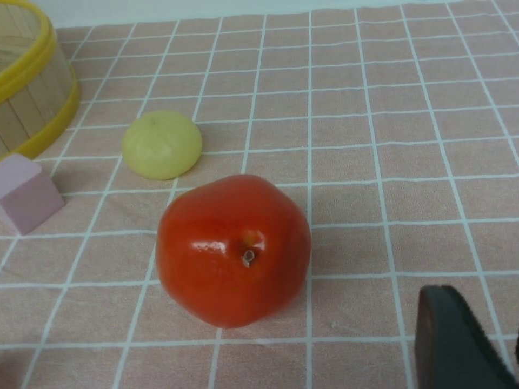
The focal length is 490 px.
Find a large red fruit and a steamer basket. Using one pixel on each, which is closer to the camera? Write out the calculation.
Large red fruit: pixel (233, 249), depth ≈ 21.7 cm
Steamer basket: pixel (7, 84), depth ≈ 35.2 cm
Comparison: 21.7 < 35.2
Closer to the camera: large red fruit
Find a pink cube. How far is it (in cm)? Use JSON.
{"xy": [17, 190], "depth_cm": 30.9}
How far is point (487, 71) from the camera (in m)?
0.426
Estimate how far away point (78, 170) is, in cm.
37.3
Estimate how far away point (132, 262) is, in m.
0.306
